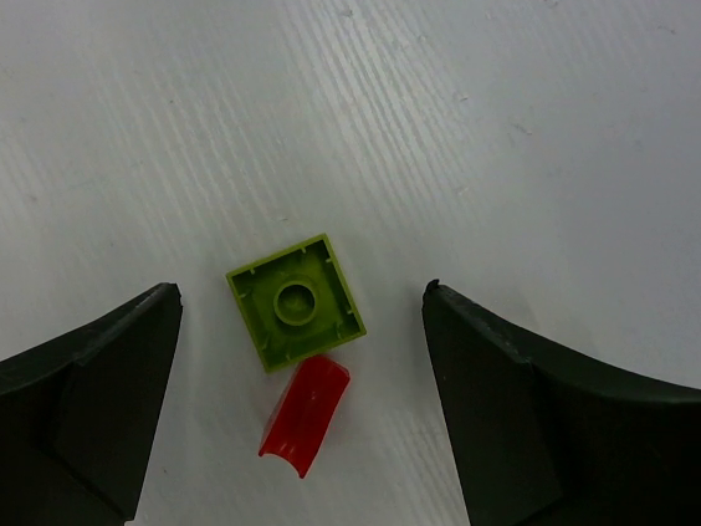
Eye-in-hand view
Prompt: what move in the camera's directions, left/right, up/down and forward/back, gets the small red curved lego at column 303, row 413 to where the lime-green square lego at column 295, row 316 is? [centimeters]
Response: Left 0.3cm, then up 3.1cm, then back 0.5cm

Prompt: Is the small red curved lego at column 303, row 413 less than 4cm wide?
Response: Yes

